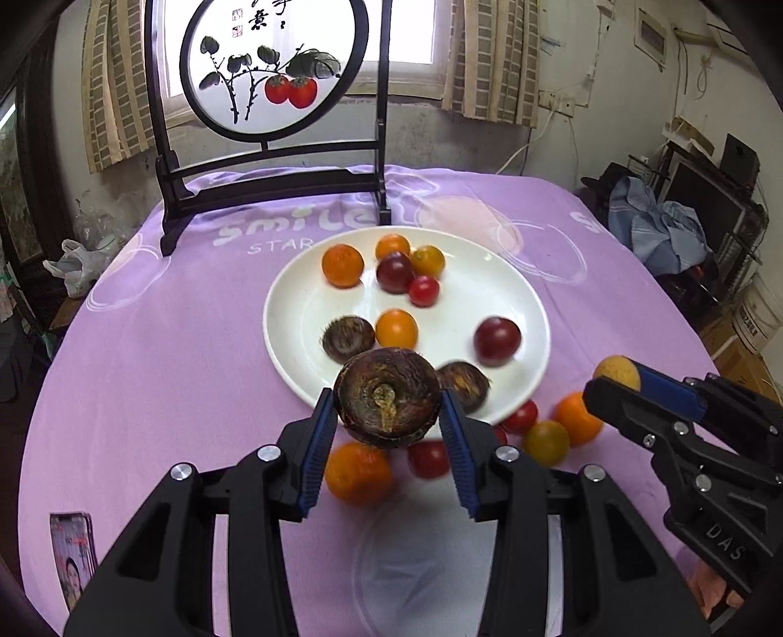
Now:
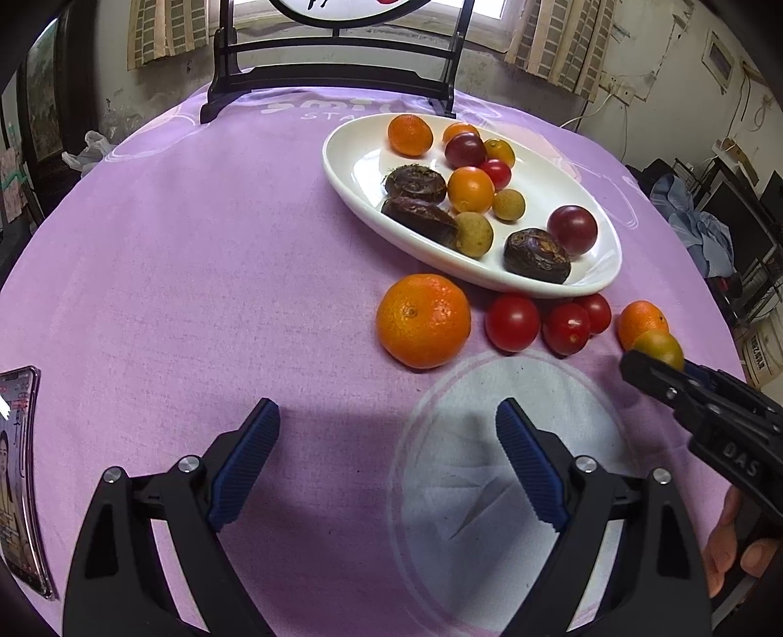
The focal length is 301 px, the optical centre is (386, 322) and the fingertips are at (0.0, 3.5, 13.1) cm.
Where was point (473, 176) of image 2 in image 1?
[396, 320]
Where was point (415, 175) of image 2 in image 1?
[344, 332]
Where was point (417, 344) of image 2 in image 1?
[354, 494]
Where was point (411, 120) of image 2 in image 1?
[340, 253]
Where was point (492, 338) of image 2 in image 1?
[418, 471]
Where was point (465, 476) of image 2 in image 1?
[405, 571]
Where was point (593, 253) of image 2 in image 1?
[519, 355]
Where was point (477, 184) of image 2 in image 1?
[400, 327]
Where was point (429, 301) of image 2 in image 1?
[355, 468]
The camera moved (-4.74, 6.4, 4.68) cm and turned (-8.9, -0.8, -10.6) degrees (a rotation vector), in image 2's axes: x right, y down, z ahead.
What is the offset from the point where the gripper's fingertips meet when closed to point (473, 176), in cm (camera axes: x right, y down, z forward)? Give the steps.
Same point in image 1: (396, 320)
Lens distortion: too large to triangulate
Estimated depth ~ 18.4 cm
Right of the camera ~ 6.0 cm
Down from the camera ~ -10.0 cm
Offset = (right, down, depth) - fingertips = (6.0, -10.0, 18.4) - (0.0, 3.5, 13.1) = (6.0, -13.5, 5.3) cm
Between the fingers? no
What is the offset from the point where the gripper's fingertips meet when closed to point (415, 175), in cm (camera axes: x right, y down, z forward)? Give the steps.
Same point in image 1: (344, 332)
Lens distortion: too large to triangulate
Estimated depth ~ 19.0 cm
Right of the camera ~ 2.0 cm
Down from the camera ~ -10.1 cm
Offset = (right, down, depth) - fingertips = (2.0, -10.1, 19.0) - (0.0, 3.5, 13.1) = (2.0, -13.6, 5.9) cm
Between the fingers? no
